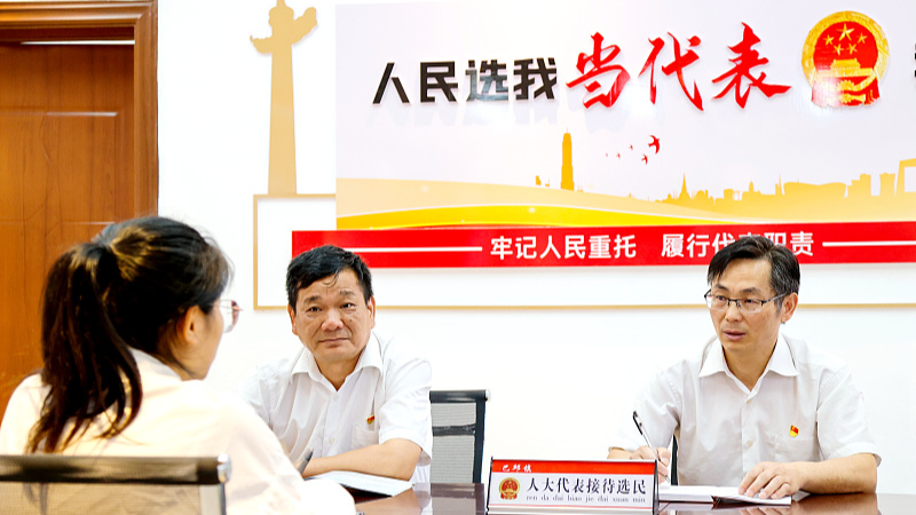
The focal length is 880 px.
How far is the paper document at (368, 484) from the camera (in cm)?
209.8
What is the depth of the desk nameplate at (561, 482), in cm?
178.5
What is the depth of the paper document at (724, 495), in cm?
189.6
